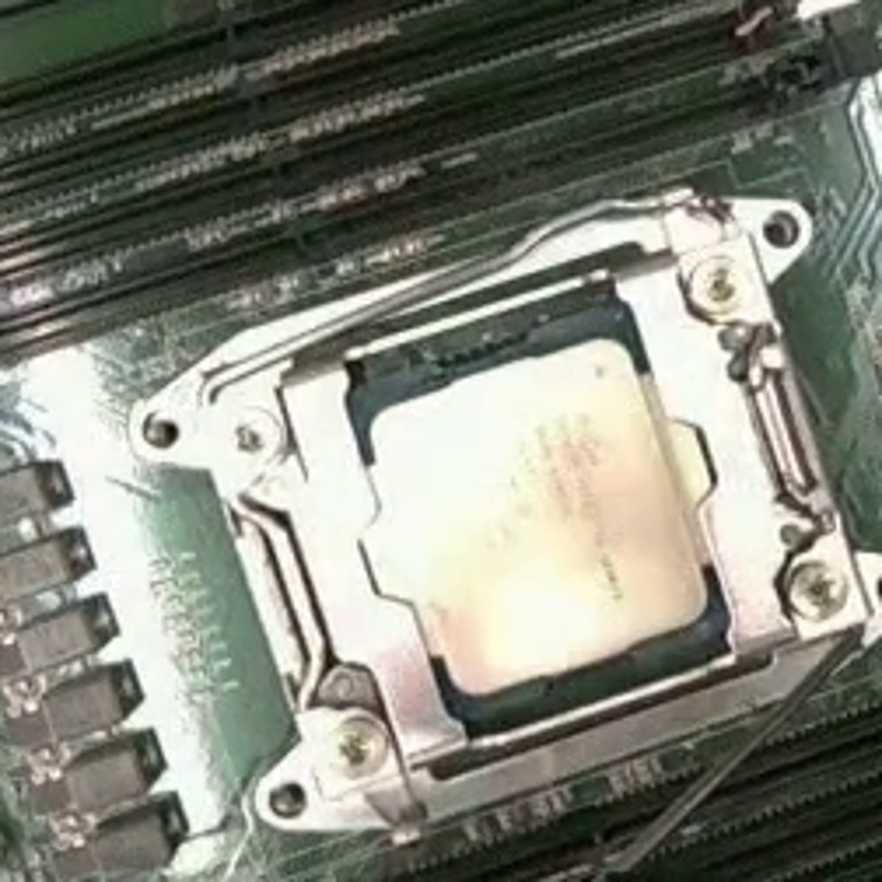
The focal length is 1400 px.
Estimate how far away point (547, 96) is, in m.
0.200
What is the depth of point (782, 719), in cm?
20.6
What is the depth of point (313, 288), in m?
0.199
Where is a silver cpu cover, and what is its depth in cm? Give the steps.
Location: (544, 544)
Edge pixels: (258, 602), (806, 421)
Apparent size = √((806 − 258)² + (602 − 421)²) = 577 px
Physical size ≈ 8.2 cm
Depth = focal length × physical size ÷ apparent size = 1400 × 8.2 ÷ 577 = 19.9 cm
